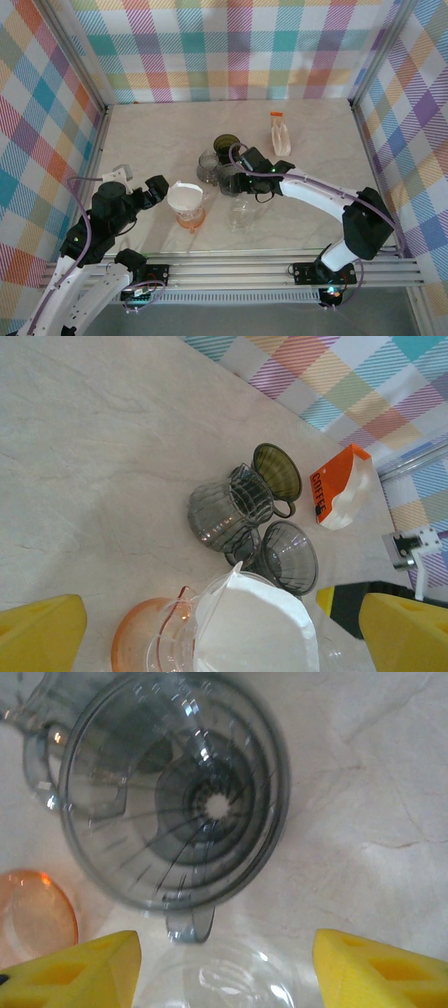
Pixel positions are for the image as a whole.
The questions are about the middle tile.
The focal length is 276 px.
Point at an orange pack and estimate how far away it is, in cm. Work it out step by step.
Position in the image: (329, 493)
Edges: (317, 521), (362, 449)
Size in pixels = √((362 − 317)² + (521 − 449)²) = 85 px
True size ≈ 17.4 cm
Distance = focal length × true size ÷ size in pixels = 276 × 17.4 ÷ 85 = 56.5 cm
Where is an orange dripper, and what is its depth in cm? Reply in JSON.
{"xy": [150, 644], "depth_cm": 30.6}
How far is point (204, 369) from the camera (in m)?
0.58
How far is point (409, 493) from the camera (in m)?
0.87
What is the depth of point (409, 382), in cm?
65.3
